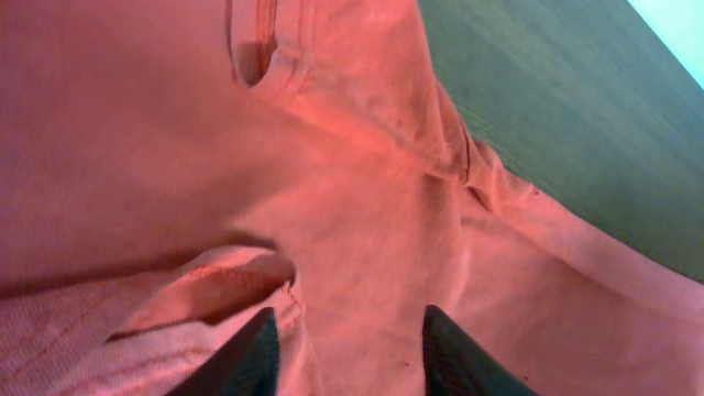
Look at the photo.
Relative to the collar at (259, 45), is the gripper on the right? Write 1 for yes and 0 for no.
1

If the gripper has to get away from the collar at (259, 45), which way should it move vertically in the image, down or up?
Down.

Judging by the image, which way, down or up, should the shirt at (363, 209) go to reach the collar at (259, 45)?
Up.

